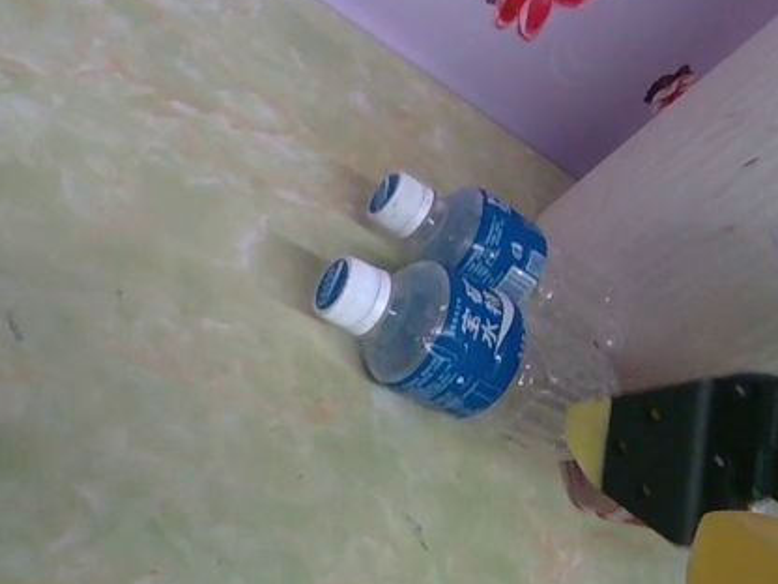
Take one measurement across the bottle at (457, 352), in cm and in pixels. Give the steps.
True size ≈ 5.9 cm
Edge pixels: (430, 407), (488, 290)
Apparent size = sqrt((488 - 430)^2 + (407 - 290)^2) = 131 px
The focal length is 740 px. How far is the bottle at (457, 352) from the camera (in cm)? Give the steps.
Distance = focal length * true size / apparent size = 740 * 5.9 / 131 = 33.3 cm
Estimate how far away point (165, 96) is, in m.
0.370
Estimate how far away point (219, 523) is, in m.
0.265
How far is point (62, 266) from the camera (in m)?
0.282
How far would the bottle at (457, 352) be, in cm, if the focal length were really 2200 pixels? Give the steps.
Distance = focal length * true size / apparent size = 2200 * 5.9 / 131 = 99.1 cm
